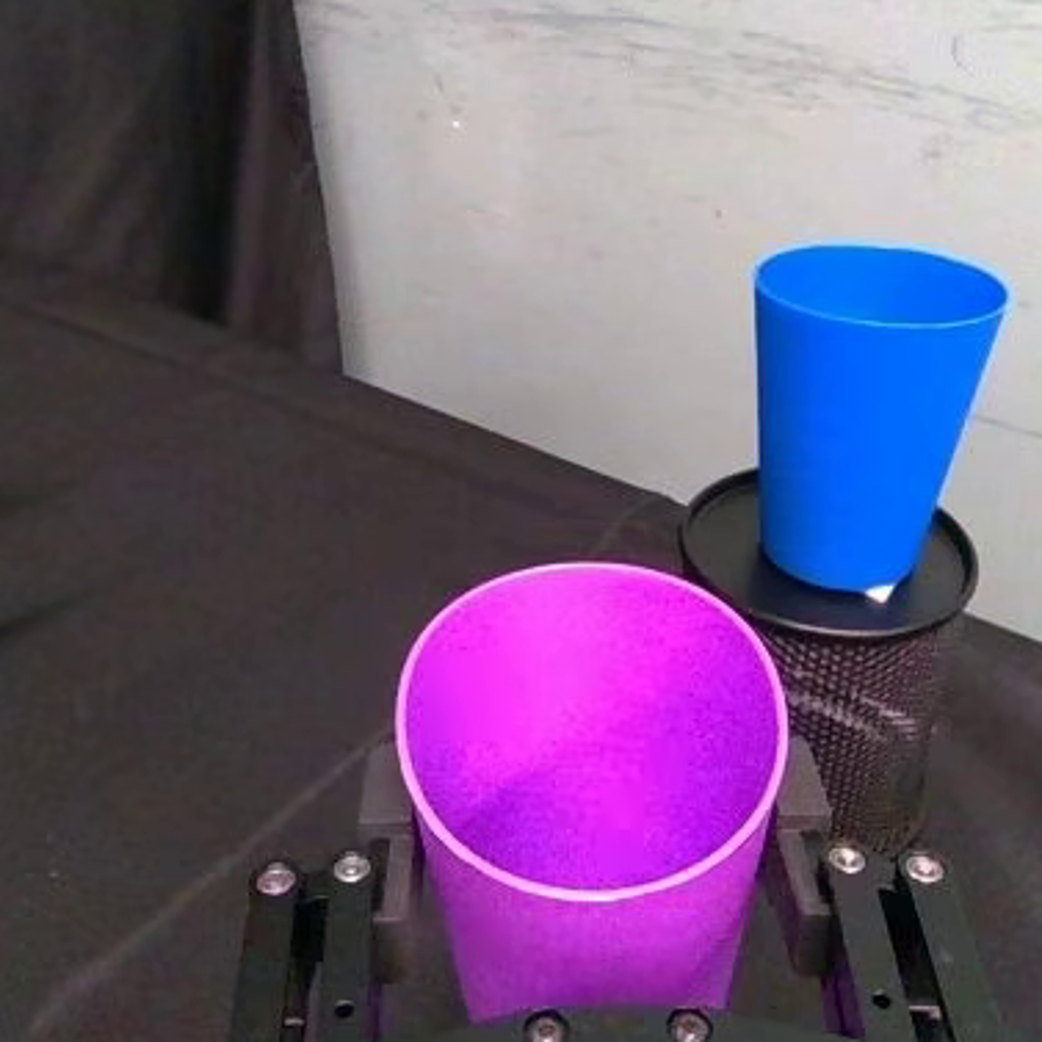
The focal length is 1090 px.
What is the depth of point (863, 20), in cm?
62.8
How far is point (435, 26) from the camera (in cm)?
84.5
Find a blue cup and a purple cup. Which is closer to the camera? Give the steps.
Blue cup: at (877, 335), depth ≈ 25.3 cm
Purple cup: at (587, 708), depth ≈ 17.5 cm
Compare the depths: 17.5 < 25.3
Closer to the camera: purple cup
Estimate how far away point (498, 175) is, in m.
0.860
